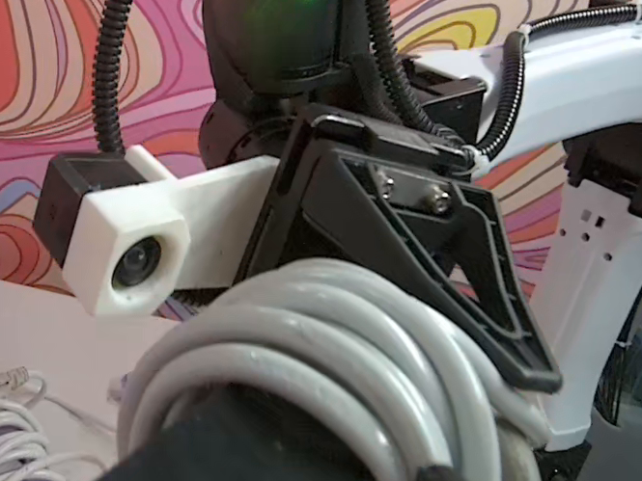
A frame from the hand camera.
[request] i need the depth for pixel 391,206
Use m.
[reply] Somewhere near 0.214m.
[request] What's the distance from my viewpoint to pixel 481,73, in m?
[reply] 0.378m from the camera.
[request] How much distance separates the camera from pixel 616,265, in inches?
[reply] That's 21.1in.
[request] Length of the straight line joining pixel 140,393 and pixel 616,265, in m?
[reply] Looks like 0.455m.
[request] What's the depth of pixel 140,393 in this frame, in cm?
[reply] Roughly 14.6cm.
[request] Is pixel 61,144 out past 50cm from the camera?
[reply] yes
